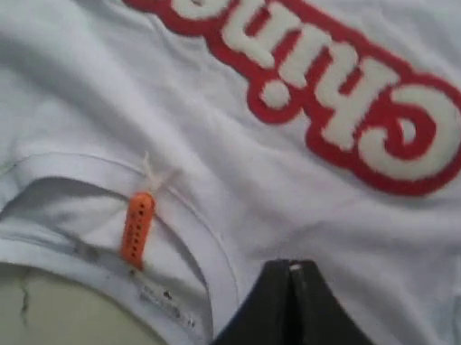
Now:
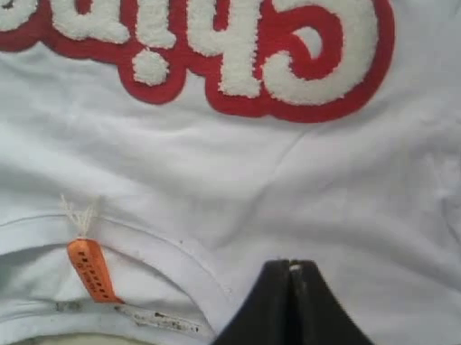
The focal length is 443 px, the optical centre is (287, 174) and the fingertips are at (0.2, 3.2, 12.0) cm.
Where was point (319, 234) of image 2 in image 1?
[346, 282]
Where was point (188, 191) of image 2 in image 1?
[252, 198]
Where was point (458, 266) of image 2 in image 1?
out of view
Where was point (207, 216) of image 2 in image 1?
[256, 225]
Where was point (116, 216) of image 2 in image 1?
[180, 191]
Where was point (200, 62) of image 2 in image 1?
[315, 108]
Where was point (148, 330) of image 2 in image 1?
[148, 306]
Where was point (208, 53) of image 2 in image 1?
[325, 105]
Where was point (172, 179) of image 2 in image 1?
[244, 182]
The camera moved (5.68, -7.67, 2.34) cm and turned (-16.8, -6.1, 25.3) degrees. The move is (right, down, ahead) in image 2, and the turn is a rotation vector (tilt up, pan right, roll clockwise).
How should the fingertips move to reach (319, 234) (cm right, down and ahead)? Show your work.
Match in image 1: (346, 282)
Lens distortion: small
Without the rotation = (346, 282) rotated by (16.8, 6.1, -25.3) degrees = (405, 109)
Disparity in y = 109 − 234 = -125 px
Pixels from centre = 109 − 174 = -65 px
Depth = (focal length × move down − pixels from centre × move ahead) ÷ disparity = (443 × (-7.67) − (-65) × 2.34) ÷ (-125) = (-3397.81 − (-152.1)) ÷ (-125) = -3245.71 ÷ (-125) = 26.0 cm
Right of the camera = (x − centre x) × depth ÷ focal length = (319 − 287) × 26.0 ÷ 443 = 1.9 cm
Down from the camera = (y − centre y) × depth ÷ focal length = (234 − 174) × 26.0 ÷ 443 = 3.5 cm
Offset = (right, down, depth) − fingertips = (1.9, 3.5, 26.0) − (0.2, 3.2, 12.0) = (1.7, 0.3, 14.0) cm
Between the fingers? no
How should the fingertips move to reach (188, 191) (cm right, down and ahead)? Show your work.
Match in image 1: (252, 198)
Lens distortion: small
Without the rotation = (252, 198) rotated by (16.8, 6.1, -25.3) degrees = (283, 73)
Disparity in y = 73 − 191 = -118 px
Pixels from centre = 73 − 174 = -101 px
Depth = (focal length × move down − pixels from centre × move ahead) ÷ disparity = (443 × (-7.67) − (-101) × 2.34) ÷ (-118) = (-3397.81 − (-236.34)) ÷ (-118) = -3161.47 ÷ (-118) = 26.8 cm
Right of the camera = (x − centre x) × depth ÷ focal length = (188 − 287) × 26.8 ÷ 443 = -6.0 cm
Down from the camera = (y − centre y) × depth ÷ focal length = (191 − 174) × 26.8 ÷ 443 = 1.0 cm
Offset = (right, down, depth) − fingertips = (-6.0, 1.0, 26.8) − (0.2, 3.2, 12.0) = (-6.2, -2.2, 14.8) cm
Between the fingers? no
